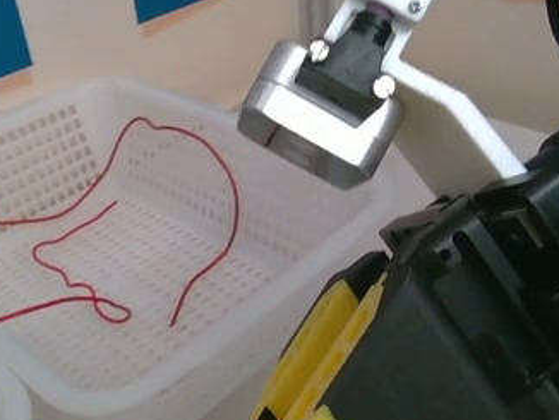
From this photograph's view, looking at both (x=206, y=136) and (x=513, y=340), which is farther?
(x=206, y=136)

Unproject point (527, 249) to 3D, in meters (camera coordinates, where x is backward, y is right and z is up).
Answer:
(-0.160, 0.058, -0.009)

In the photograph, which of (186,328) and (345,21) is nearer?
(345,21)

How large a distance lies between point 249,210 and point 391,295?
1.301 feet

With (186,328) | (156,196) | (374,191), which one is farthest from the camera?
(156,196)

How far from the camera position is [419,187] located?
2.076ft

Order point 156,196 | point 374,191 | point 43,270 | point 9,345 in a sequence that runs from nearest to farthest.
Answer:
point 9,345, point 374,191, point 43,270, point 156,196

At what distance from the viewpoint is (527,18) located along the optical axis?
28.22 inches

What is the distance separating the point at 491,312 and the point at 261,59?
2.390 feet

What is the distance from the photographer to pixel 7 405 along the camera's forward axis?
0.309m

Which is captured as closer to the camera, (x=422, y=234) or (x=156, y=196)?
(x=422, y=234)

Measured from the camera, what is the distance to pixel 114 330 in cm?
48.7

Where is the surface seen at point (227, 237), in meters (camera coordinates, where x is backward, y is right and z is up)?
(-0.567, -0.044, -0.023)

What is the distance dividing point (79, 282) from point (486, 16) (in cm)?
51.5

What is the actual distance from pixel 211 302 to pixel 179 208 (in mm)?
124

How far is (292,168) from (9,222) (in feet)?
0.869

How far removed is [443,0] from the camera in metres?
0.772

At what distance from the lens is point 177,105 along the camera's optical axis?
1.887 ft

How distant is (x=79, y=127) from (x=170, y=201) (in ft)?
0.370

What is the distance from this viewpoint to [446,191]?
202mm

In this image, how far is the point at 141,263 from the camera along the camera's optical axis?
0.551m

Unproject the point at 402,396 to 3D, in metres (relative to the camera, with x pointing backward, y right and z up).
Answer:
(-0.150, 0.027, -0.042)

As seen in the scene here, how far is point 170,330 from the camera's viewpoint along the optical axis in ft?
1.592
